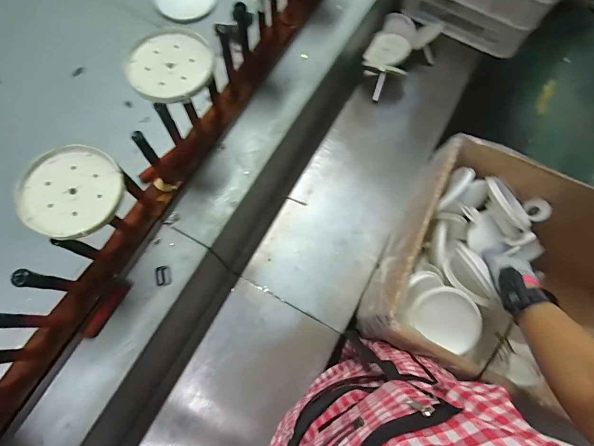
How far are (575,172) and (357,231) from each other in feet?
4.556

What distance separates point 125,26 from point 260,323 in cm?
65.2

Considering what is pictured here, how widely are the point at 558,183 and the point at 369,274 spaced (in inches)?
15.78

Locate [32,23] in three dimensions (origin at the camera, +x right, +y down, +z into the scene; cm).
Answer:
(-50.8, -38.5, 66.5)

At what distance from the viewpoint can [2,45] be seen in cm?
64.9

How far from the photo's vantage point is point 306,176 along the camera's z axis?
811mm

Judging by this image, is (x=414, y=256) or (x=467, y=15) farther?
(x=467, y=15)

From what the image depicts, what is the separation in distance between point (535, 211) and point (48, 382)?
930mm

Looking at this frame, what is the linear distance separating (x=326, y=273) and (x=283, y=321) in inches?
5.27

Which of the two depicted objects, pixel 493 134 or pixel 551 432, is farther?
pixel 493 134

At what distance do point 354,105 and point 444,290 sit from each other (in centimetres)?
49.2

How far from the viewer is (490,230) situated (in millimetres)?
712

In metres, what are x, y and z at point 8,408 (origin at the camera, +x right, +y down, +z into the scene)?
(-0.393, 0.252, 0.470)

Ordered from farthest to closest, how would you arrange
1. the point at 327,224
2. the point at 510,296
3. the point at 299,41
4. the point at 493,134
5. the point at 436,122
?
the point at 493,134 → the point at 436,122 → the point at 327,224 → the point at 299,41 → the point at 510,296

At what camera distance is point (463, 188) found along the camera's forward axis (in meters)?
0.693

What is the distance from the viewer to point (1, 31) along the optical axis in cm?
65.5

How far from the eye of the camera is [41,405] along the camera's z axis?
0.485 meters

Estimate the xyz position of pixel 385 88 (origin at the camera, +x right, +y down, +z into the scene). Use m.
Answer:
(0.220, -0.337, 0.863)

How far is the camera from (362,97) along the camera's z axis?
2.845ft

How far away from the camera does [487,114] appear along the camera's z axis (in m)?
1.587

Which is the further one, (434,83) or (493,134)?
(493,134)

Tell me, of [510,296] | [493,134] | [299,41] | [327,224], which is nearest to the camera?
[510,296]

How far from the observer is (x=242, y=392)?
2.239 ft
